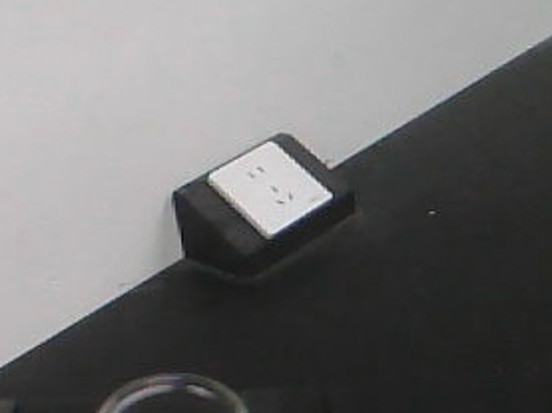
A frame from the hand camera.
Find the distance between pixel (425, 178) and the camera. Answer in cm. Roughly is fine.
roughly 98 cm

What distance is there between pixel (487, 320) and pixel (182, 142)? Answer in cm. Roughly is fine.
roughly 31 cm

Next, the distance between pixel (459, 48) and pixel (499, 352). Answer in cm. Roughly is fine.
roughly 52 cm

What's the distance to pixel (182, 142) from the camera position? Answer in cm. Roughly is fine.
roughly 88 cm

